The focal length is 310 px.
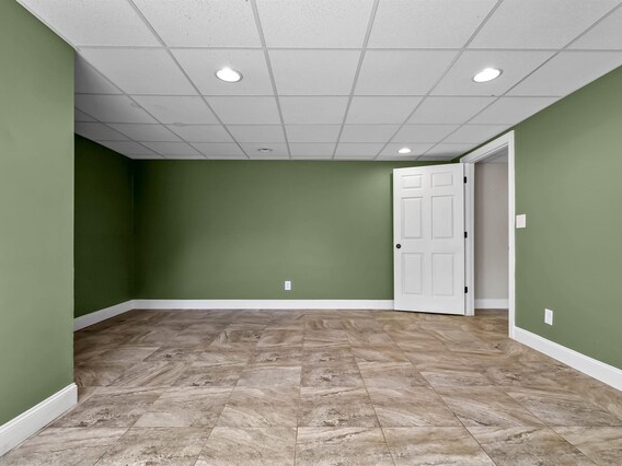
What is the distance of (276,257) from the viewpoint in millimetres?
4893

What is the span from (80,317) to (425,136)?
4.67 metres

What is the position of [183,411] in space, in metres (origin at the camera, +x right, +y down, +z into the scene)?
(-0.79, 1.11, 1.92)

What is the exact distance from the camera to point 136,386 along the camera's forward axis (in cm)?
227

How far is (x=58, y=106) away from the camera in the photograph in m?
1.91

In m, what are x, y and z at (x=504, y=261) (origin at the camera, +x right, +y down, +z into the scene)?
(2.99, 0.45, 4.79)

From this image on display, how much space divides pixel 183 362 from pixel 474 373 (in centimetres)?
244

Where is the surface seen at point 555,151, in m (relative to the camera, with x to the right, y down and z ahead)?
(2.23, -0.74, 2.81)

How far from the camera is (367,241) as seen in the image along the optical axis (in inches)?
193

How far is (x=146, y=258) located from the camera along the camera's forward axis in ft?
15.9

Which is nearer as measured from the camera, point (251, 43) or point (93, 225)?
point (251, 43)

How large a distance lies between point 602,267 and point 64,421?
12.6ft

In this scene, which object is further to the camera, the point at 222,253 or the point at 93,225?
the point at 222,253

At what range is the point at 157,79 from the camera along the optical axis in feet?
7.88

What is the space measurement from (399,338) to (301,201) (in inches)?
98.7

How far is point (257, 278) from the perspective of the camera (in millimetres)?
4874

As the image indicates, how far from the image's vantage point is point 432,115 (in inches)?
121

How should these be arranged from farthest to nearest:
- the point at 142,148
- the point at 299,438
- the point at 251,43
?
the point at 142,148
the point at 251,43
the point at 299,438

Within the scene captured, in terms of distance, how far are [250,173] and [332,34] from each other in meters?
3.24

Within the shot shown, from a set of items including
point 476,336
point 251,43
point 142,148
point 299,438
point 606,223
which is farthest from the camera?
point 142,148

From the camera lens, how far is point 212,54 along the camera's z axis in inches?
81.6

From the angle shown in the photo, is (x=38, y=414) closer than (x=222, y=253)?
Yes

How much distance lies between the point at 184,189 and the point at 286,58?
11.0 ft
